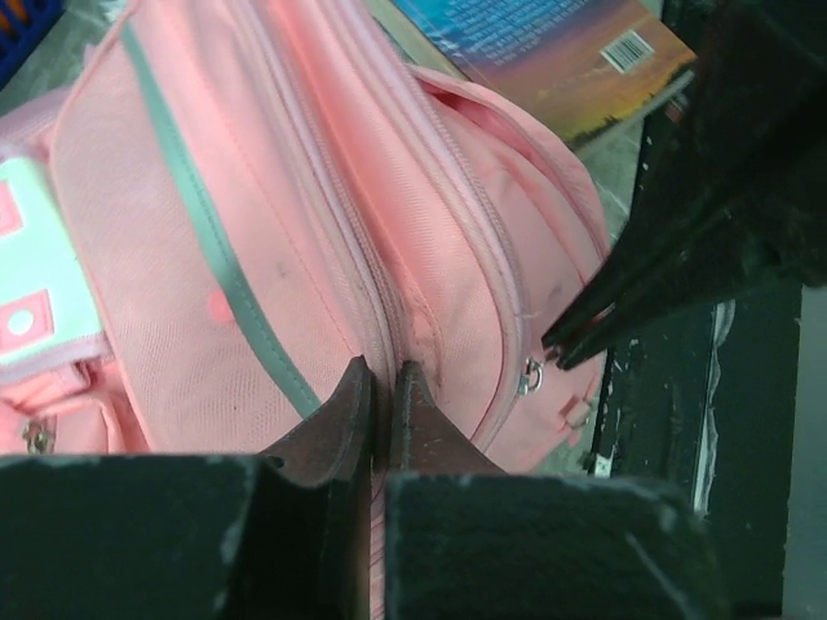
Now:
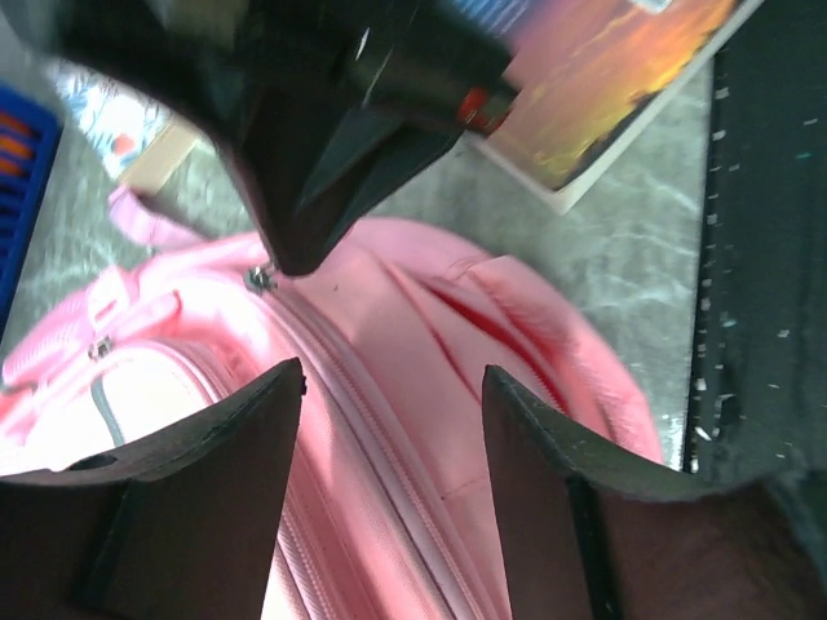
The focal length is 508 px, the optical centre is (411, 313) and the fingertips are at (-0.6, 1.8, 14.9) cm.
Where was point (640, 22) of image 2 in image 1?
[611, 75]
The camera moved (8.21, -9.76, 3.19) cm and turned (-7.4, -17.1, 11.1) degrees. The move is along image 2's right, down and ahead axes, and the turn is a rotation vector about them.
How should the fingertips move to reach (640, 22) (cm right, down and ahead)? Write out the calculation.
Match in image 1: (611, 75)
Lens distortion: small
Without the rotation = (611, 75) rotated by (7.4, 17.1, -11.1) degrees = (768, -127)
Parallax in y = -127 - 22 = -149 px
Pixels from centre = -127 - 313 = -440 px
Depth = (focal length * move down - pixels from centre * move ahead) / parallax = (508 * (-9.76) - (-440) * 3.19) / (-149) = (-4958.08 - (-1403.6)) / (-149) = -3554.48 / (-149) = 23.9 cm
Right of the camera ≈ 10.9 cm
Down from the camera ≈ -13.9 cm
Offset = (right, down, depth) - fingertips = (10.9, -13.9, 23.9) - (-0.6, 1.8, 14.9) = (11.5, -15.7, 9.0) cm
Between the fingers? no
